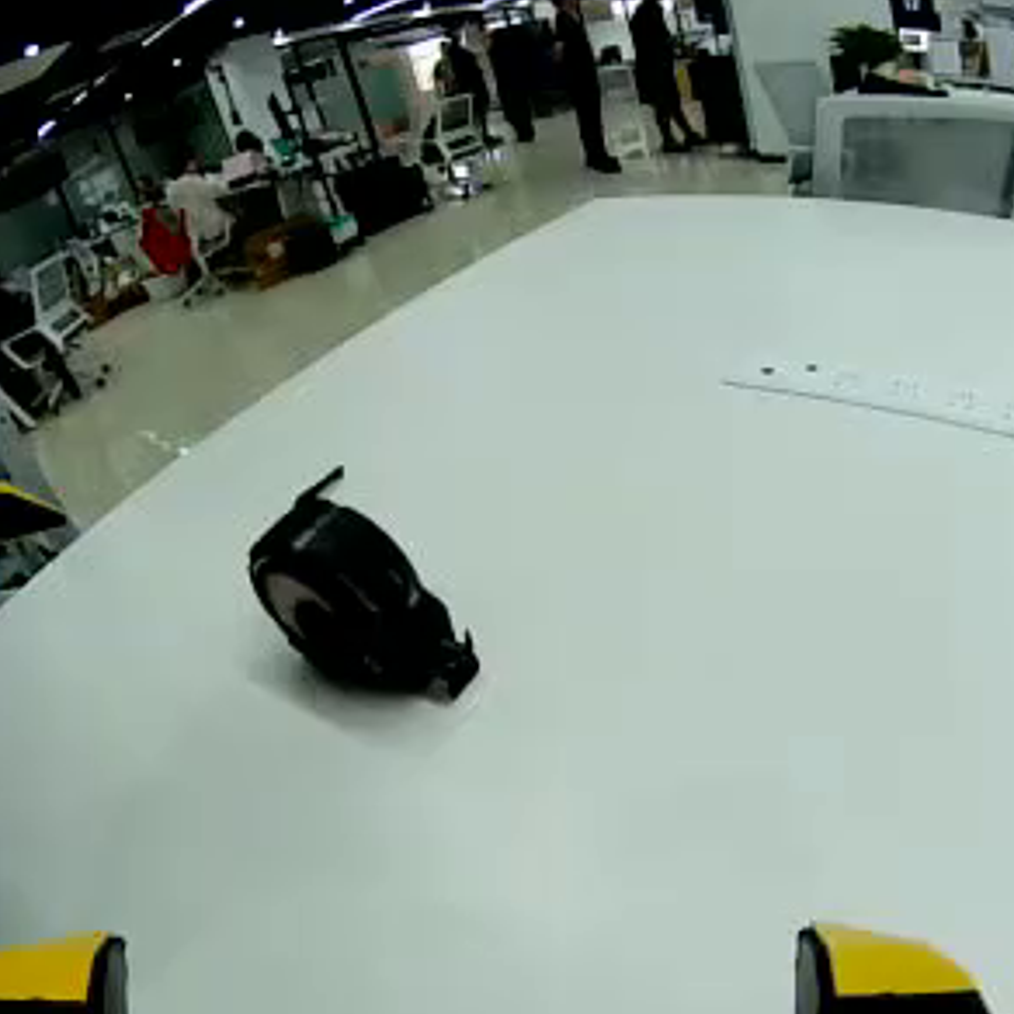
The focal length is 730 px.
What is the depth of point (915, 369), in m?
0.456
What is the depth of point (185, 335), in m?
3.992
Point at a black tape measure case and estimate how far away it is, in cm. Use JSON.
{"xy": [335, 585], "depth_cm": 32.4}
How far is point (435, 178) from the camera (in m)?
4.955
